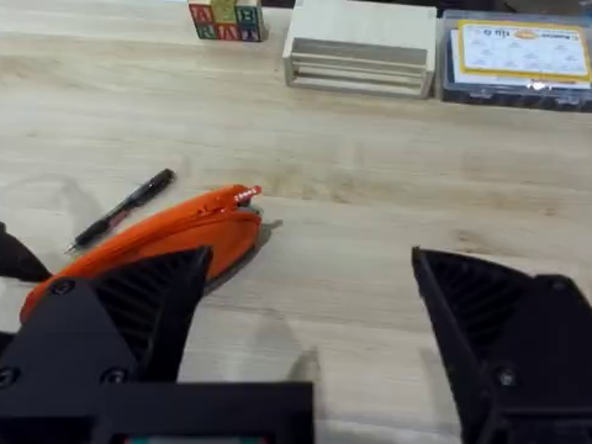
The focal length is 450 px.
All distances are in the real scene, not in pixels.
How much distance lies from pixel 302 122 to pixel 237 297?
23.4 centimetres

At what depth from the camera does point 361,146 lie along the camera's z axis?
1.791ft

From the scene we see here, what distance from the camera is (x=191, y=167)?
543mm

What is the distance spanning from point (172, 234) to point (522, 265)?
0.359 meters

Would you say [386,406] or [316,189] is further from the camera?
[316,189]

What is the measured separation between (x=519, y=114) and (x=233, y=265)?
399 millimetres

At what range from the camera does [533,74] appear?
0.534 metres

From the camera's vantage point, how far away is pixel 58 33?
0.653m

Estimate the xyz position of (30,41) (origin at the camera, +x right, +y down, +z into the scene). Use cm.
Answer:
(-37.9, -25.8, 64.9)

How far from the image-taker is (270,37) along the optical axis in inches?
24.92

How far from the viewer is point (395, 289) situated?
468 mm

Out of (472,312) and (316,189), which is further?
(316,189)

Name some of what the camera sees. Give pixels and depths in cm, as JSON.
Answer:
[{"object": "pen", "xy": [130, 207], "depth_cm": 51.8}]

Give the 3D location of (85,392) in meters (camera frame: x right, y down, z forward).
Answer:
(-0.048, 0.039, 0.106)

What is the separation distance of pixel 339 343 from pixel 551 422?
0.355 metres

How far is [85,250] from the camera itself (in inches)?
19.74

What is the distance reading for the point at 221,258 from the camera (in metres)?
0.444

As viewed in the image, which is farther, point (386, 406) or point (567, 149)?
point (567, 149)
